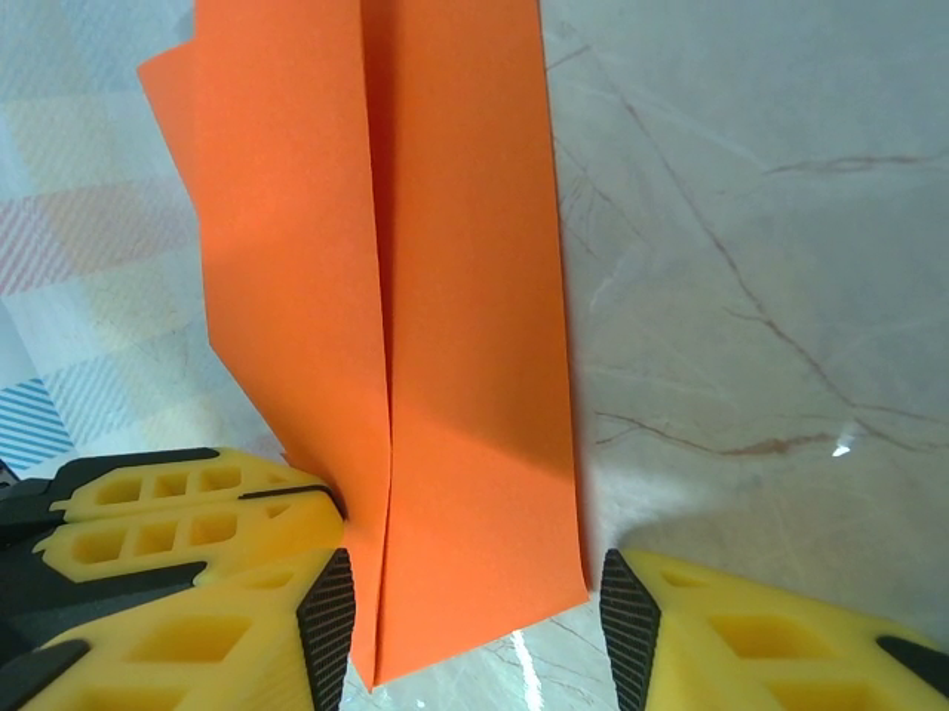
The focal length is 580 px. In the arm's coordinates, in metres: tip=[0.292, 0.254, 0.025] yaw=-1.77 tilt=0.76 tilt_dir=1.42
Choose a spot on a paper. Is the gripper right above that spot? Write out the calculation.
Paper: pixel (417, 289)
Going straight down, the gripper lands at: (533, 528)
Error right in the picture ≈ -0.025 m
Error up in the picture ≈ 0.039 m
Picture right, in the arm's axes = (cos(yaw), sin(yaw)) = (cos(-1.77), sin(-1.77)) = (-0.198, -0.980)
Picture up, in the arm's axes = (-sin(yaw), cos(yaw)) = (0.980, -0.198)
Move = error right × picture right + error up × picture up = -0.025 × (-0.198, -0.980) + 0.039 × (0.980, -0.198) = (0.043, 0.017) m
Target = tip + move = (0.292, 0.254) + (0.043, 0.017) = (0.335, 0.271) m
Length of the move = √(0.043² + 0.017²) = 0.046 m
Lined up (within 0.02 m)? 0.046 ≥ 0.02, so no
